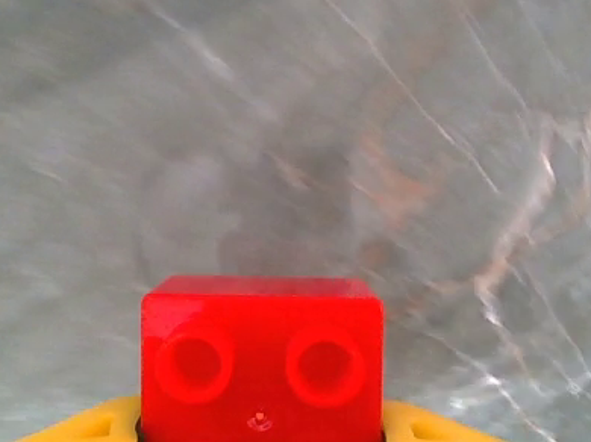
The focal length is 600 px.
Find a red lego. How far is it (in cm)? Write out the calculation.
Pixel: (264, 367)
Edges: (142, 425), (381, 427)
Span in the image = √((381 - 142)² + (427 - 425)²) = 239 px
True span ≈ 3.1 cm
Depth = focal length · true span / span in the image = 600 · 3.1 / 239 = 7.8 cm
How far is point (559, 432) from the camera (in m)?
0.130
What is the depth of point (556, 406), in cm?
13.0
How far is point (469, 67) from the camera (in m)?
0.128
